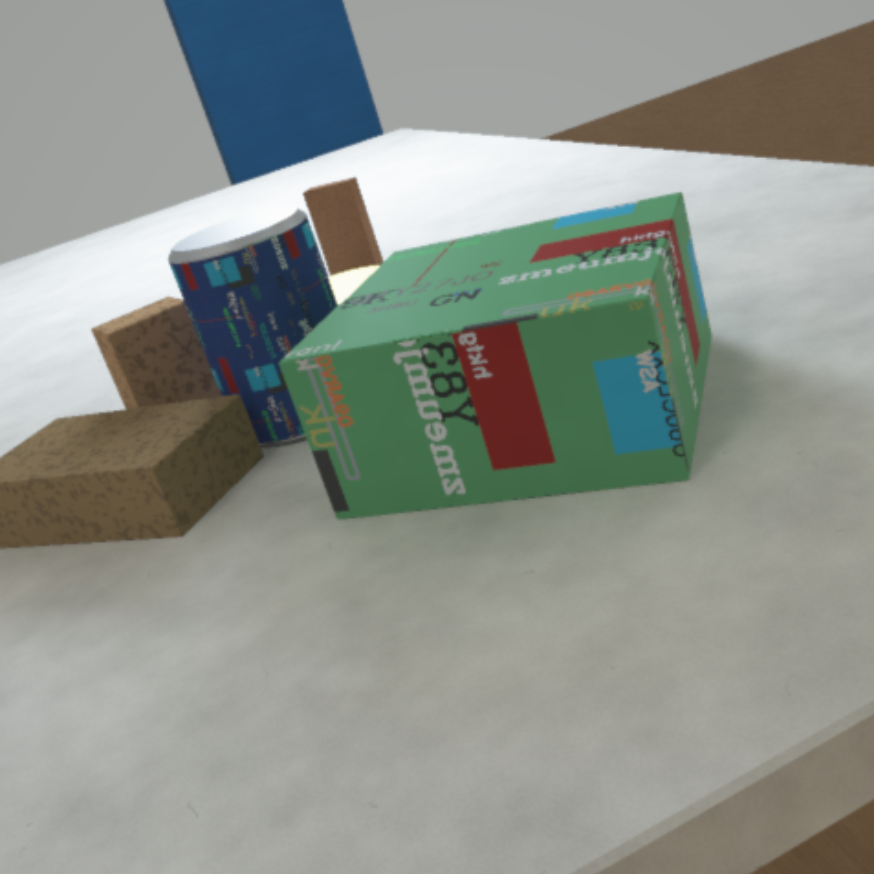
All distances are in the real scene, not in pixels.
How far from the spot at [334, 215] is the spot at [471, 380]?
approximately 44.2 cm
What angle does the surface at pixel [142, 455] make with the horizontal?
approximately 0°
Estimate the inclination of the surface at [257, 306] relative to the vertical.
approximately 0°
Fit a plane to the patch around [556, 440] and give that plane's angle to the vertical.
approximately 0°
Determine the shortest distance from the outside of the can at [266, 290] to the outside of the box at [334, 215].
approximately 23.3 cm
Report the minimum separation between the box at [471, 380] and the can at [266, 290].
approximately 3.2 cm
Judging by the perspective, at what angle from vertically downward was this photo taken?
approximately 67°
